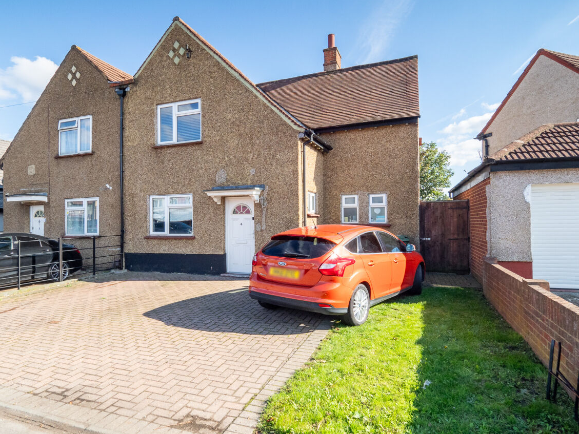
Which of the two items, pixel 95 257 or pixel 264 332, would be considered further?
pixel 95 257

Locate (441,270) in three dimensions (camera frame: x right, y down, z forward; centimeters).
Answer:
(473, 168, 1214)

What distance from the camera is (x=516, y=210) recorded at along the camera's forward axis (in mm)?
8357

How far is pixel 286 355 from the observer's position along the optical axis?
4.79 meters

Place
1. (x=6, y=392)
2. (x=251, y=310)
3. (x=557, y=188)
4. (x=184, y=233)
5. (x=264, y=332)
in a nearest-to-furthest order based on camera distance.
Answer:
(x=6, y=392) → (x=264, y=332) → (x=251, y=310) → (x=557, y=188) → (x=184, y=233)

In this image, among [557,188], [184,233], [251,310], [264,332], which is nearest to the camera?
[264,332]

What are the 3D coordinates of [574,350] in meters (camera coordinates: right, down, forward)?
(2.64, 1.25, 3.69)

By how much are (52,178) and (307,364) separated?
13.1m

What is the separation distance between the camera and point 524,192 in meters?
8.28

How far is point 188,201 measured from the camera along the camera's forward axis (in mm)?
11574

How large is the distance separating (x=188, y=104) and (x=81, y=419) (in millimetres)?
10236

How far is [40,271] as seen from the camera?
9.60 m

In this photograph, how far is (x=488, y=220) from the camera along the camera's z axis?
28.4 feet

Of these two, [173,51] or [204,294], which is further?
[173,51]

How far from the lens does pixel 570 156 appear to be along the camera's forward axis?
26.6ft

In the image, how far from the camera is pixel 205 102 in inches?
450

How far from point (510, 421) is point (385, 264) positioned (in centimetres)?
384

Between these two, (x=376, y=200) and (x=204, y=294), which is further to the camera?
(x=376, y=200)

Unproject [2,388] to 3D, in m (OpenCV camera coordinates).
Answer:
(-3.11, 1.85, 3.74)

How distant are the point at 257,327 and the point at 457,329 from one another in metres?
3.07

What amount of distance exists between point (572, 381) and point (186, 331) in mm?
4725

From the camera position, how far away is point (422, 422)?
320cm

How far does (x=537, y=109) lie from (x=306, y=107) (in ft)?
36.4
